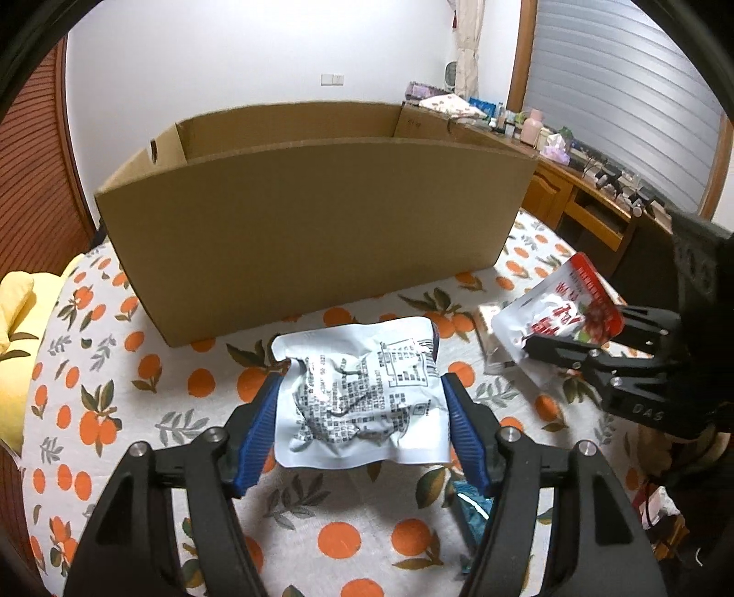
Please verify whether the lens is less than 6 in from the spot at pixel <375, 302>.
no
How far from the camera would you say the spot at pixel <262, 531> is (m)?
0.100
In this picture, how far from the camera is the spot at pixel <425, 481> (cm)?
12.8
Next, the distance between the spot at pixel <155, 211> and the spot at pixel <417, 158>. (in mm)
142
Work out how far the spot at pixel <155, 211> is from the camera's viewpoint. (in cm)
10.2
